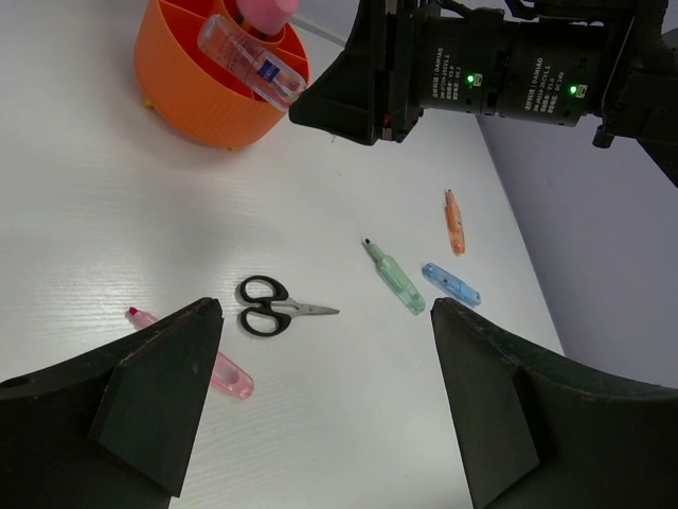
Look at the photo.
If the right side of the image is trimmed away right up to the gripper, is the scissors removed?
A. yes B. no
B
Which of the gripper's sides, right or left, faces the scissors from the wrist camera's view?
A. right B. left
B
